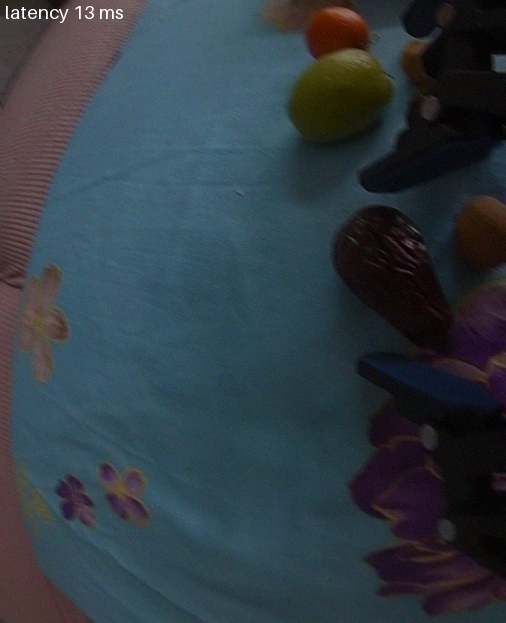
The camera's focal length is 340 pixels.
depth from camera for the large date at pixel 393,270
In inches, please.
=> 4.1 inches
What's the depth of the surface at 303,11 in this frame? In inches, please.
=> 6.2 inches
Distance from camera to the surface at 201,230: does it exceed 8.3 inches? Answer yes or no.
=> no
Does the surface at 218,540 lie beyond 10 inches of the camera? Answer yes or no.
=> no
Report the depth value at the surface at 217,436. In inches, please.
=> 6.0 inches
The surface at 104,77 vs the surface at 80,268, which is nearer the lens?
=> the surface at 80,268
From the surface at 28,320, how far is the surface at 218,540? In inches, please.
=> 8.6 inches
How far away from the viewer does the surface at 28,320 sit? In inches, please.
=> 9.2 inches
